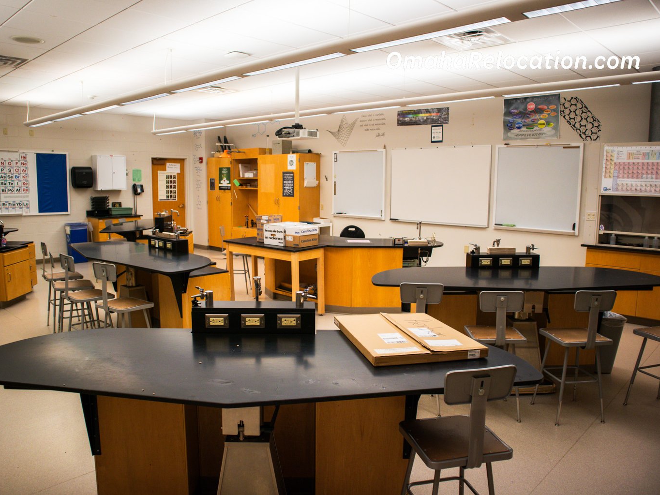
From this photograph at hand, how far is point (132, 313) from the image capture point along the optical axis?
5.20 metres

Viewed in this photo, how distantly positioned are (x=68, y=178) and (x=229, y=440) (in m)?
9.19

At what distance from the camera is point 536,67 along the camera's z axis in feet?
18.1

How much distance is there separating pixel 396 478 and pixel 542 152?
18.8 ft

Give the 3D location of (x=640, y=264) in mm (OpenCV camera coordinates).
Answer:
(3677, 201, 5639)

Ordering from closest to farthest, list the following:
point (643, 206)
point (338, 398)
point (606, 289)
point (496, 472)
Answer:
point (338, 398), point (496, 472), point (606, 289), point (643, 206)

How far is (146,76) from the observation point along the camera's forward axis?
5.95 metres

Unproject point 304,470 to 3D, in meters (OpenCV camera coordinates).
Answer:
(-0.14, 1.21, 2.52)

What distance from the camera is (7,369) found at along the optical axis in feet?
6.49

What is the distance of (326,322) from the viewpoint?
18.3 ft

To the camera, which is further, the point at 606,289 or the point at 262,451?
the point at 606,289

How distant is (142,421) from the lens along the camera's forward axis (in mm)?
2182

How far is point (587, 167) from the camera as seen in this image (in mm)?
6371

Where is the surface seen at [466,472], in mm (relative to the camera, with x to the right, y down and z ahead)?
(823, 1366, 2846)

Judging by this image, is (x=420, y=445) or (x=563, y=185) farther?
(x=563, y=185)

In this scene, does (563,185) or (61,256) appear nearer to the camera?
(61,256)

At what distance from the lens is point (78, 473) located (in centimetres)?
275

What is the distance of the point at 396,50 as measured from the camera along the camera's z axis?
4.76 meters

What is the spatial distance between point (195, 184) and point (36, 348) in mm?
9606

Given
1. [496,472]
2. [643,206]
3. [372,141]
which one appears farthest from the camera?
[372,141]

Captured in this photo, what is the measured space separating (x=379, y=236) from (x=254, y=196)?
3.80 metres

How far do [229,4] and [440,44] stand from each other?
2080 mm

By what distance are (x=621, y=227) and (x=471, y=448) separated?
535cm
